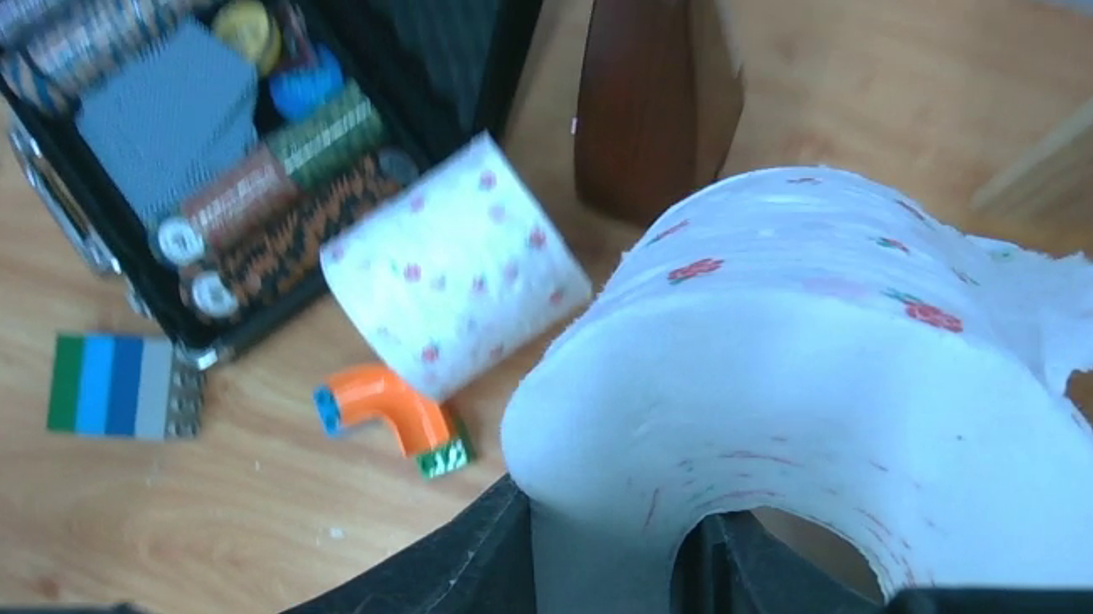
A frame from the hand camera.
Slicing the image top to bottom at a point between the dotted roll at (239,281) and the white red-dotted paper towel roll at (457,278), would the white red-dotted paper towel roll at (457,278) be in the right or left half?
right

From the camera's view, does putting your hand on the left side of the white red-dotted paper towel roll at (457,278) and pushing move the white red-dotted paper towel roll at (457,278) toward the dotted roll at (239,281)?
no

